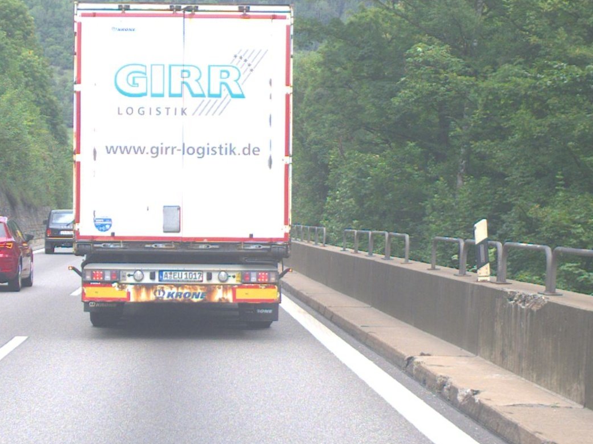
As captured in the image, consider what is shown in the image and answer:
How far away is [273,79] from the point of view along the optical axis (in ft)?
72.5

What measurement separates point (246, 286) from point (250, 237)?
1.96 ft

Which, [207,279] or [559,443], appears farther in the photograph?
[207,279]

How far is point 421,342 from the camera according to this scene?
69.4ft

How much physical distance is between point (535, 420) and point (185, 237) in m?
9.48

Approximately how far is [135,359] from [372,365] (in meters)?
2.40

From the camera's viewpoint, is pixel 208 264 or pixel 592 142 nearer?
pixel 208 264

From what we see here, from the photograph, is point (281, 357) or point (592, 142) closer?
point (281, 357)

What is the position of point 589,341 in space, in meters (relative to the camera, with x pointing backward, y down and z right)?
(-14.52, 0.87, 2.16)

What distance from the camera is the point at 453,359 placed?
60.6 ft

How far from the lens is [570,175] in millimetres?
50088

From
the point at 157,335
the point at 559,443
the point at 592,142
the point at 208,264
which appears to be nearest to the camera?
the point at 559,443

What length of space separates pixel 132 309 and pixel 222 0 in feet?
14.8

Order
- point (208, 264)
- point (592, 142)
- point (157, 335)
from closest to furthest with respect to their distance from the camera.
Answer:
point (157, 335)
point (208, 264)
point (592, 142)

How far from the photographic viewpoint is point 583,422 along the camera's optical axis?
13229 millimetres

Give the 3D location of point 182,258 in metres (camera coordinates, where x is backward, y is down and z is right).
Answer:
(-25.72, 0.48, -1.50)

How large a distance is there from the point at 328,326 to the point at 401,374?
7323 mm

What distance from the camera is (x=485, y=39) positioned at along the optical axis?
60.5 meters

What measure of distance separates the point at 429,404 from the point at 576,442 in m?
3.72

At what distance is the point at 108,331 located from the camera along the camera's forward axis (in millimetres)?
24522

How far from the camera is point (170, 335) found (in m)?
23.9

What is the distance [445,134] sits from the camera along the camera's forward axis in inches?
2752

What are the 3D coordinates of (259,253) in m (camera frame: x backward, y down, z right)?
(-22.19, 0.36, -0.42)
